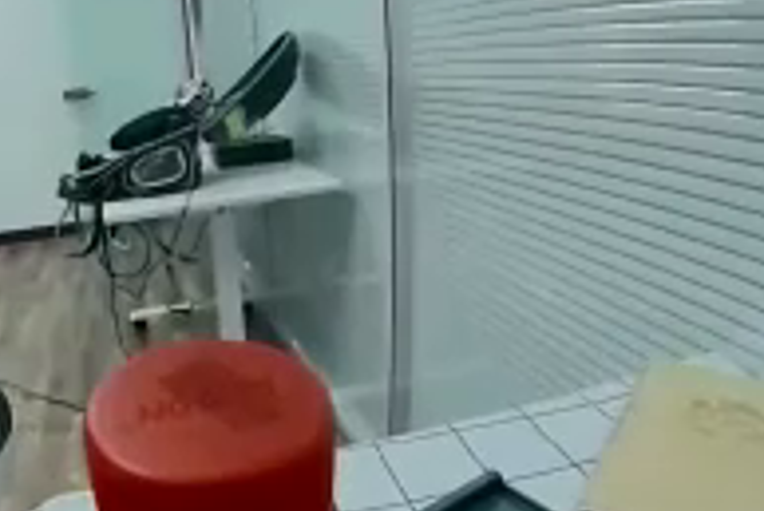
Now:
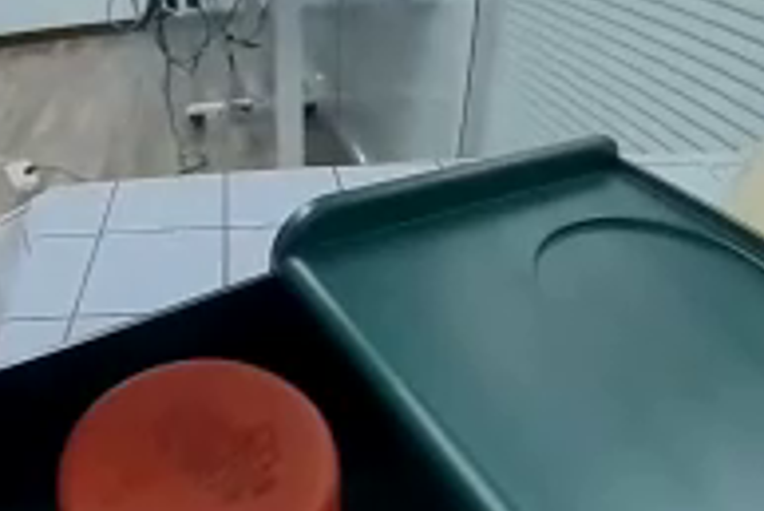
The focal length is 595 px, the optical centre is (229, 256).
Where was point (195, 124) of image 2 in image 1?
[139, 330]
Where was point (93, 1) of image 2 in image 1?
[34, 211]
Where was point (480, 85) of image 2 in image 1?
[404, 293]
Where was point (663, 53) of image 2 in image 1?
[558, 270]
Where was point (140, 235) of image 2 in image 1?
out of view
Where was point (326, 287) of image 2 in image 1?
out of view
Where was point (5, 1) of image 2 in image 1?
out of view
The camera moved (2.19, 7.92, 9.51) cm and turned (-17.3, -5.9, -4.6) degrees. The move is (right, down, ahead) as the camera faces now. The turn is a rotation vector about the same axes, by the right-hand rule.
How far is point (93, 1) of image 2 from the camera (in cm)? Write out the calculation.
Same point in image 1: (34, 211)
Lens distortion: too large to triangulate
Estimated depth: about 395.5 cm
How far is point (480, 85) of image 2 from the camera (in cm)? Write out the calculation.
Same point in image 1: (404, 293)
Lens distortion: too large to triangulate
Estimated depth: about 111.8 cm
